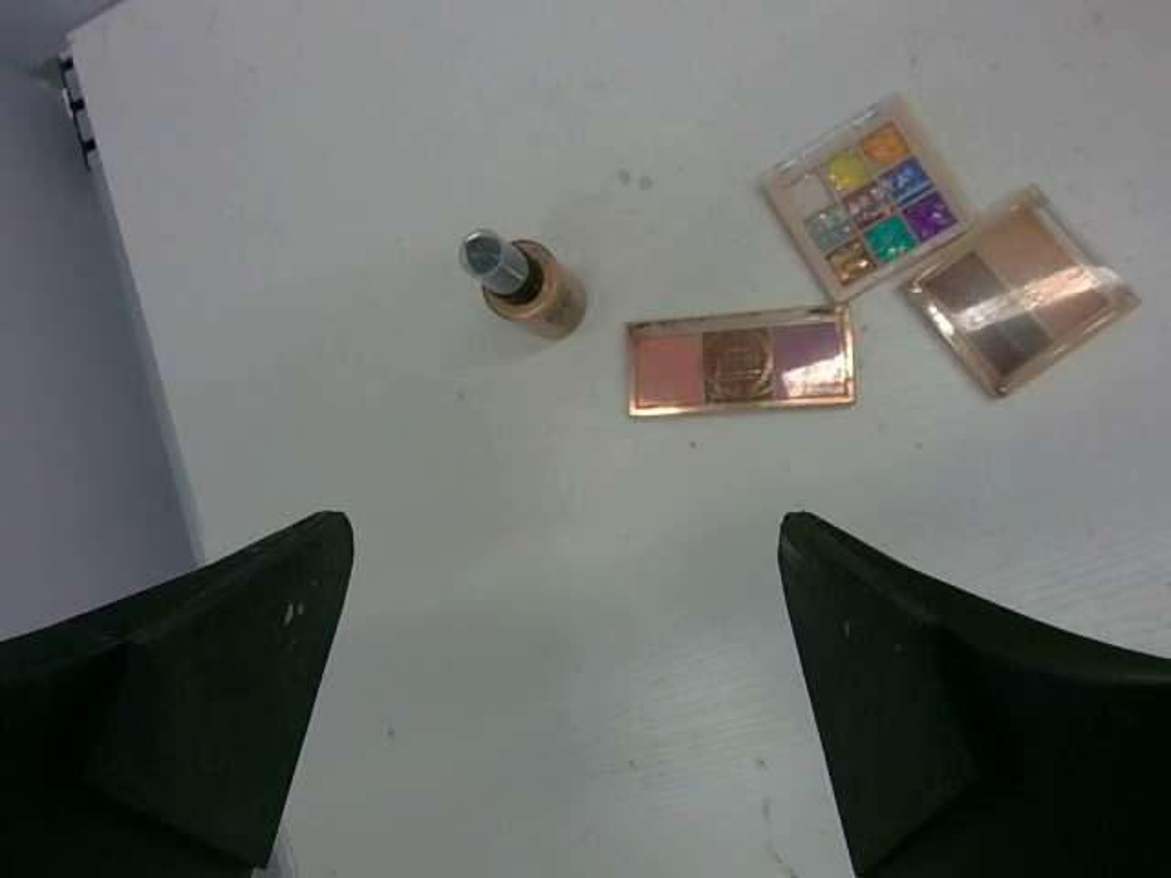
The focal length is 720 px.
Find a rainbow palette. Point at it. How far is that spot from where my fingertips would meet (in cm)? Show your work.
Where the fingertips would meet: at (562, 527), depth ≈ 14.9 cm
Rainbow palette: at (868, 200), depth ≈ 32.3 cm
Forward = object depth - fingertip depth = 32.3 - 14.9 = 17.4 cm
Right of the fingertips ≈ 13.2 cm
Down from the fingertips ≈ -12.9 cm
Straight-line distance = √(forward² + right² + down²) = √(17.4² + 13.2² + (-12.9)²) = 25.4 cm
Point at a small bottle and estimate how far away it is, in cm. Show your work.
Location: (531, 288)
Edge pixels: (494, 311), (549, 252)
Size in pixels = √((549 - 494)² + (311 - 252)²) = 81 px
Physical size ≈ 3.5 cm
Depth = focal length × physical size / size in pixels = 720 × 3.5 / 81 = 31.1 cm
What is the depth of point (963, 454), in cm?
31.7
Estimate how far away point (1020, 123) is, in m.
0.314
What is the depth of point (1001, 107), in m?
0.316
